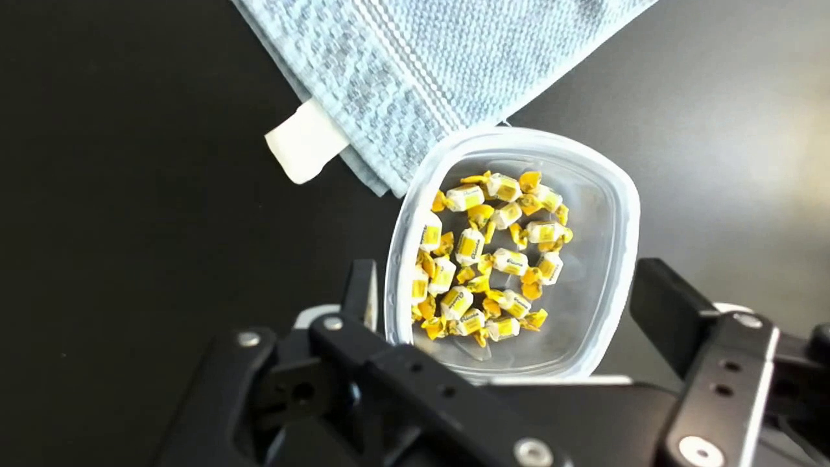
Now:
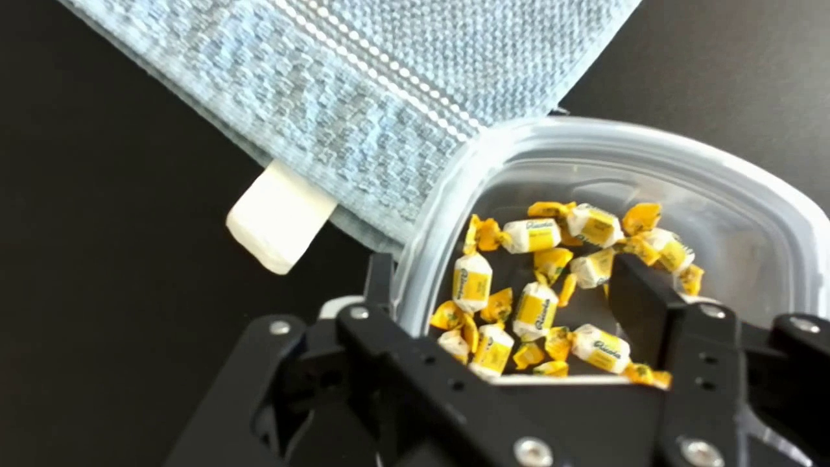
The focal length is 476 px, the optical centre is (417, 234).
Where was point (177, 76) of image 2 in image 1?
[257, 12]
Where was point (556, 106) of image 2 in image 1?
[504, 120]
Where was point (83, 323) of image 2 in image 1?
[131, 182]
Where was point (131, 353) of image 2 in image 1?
[166, 214]
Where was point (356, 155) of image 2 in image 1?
[371, 113]
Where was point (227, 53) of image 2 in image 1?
[298, 7]
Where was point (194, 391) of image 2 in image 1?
[209, 253]
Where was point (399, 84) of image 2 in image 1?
[412, 72]
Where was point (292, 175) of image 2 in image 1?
[323, 114]
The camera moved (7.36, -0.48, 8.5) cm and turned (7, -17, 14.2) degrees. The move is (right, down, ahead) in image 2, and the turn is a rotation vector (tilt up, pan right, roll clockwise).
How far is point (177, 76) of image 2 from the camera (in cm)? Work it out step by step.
In image 1: (257, 12)
Lens distortion: small
Corrected for the turn = (257, 12) rotated by (-7, 17, -14.2) degrees = (369, 115)
Shift in x = 369 − 177 = 192 px
Pixels from centre = 369 − 417 = -48 px
Depth = (focal length × move right − pixels from centre × move ahead) ÷ shift = (476 × 7.36 − (-48) × 8.5) ÷ 192 = (3503.36 − (-408)) ÷ 192 = 3911.36 ÷ 192 = 20.4 cm
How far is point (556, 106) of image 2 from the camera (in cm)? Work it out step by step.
In image 1: (504, 120)
Lens distortion: small
Corrected for the turn = (504, 120) rotated by (-7, 17, -14.2) degrees = (630, 135)
Shift in x = 630 − 556 = 74 px
Pixels from centre = 630 − 417 = 213 px
Depth = (focal length × move right − pixels from centre × move ahead) ÷ shift = (476 × 7.36 − 213 × 8.5) ÷ 74 = (3503.36 − 1810.5) ÷ 74 = 1692.86 ÷ 74 = 22.9 cm
